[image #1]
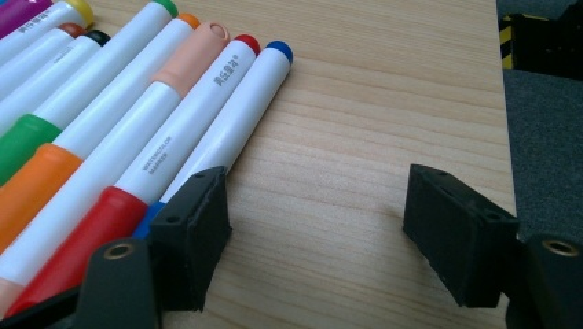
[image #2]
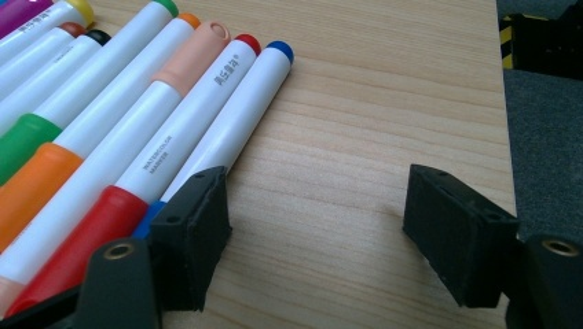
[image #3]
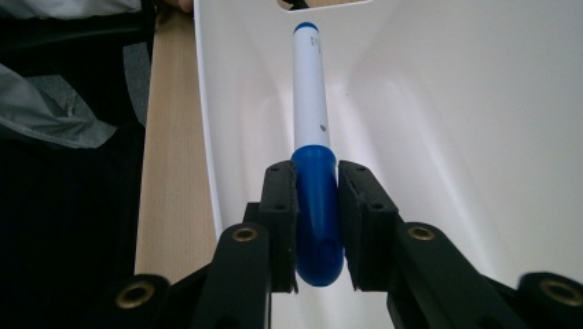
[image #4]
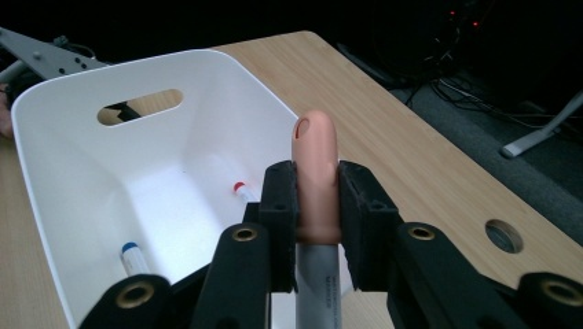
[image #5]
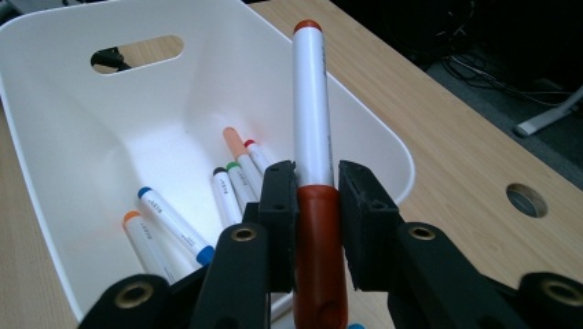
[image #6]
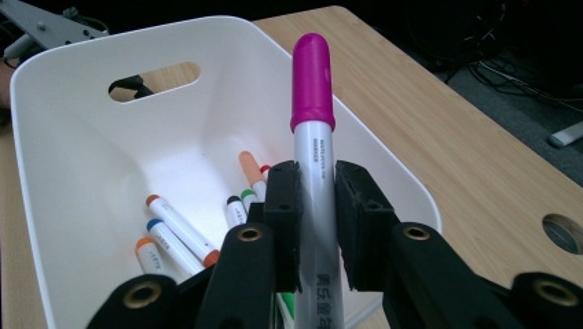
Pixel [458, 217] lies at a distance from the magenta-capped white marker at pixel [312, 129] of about 29.7cm.
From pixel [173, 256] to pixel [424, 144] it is 32.7cm.
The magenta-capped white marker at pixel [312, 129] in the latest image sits 10.3cm from the camera.
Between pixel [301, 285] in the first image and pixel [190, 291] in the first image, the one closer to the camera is pixel [190, 291] in the first image.
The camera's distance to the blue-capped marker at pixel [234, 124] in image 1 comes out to 11.1cm.
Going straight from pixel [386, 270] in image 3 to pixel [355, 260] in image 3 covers 0.9cm.
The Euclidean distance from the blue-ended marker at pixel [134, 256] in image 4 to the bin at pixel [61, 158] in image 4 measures 10.9cm.
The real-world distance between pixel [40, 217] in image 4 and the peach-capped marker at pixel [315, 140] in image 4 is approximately 16.0cm.
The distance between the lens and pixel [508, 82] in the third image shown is 18.6cm.
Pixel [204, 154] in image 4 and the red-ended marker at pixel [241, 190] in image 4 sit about 7.2cm from each other.
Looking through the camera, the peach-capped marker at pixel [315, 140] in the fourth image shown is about 10.2cm away.
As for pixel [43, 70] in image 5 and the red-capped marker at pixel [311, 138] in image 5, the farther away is pixel [43, 70] in image 5.
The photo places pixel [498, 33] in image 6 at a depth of 163.9cm.
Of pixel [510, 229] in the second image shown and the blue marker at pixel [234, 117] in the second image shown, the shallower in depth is pixel [510, 229] in the second image shown.
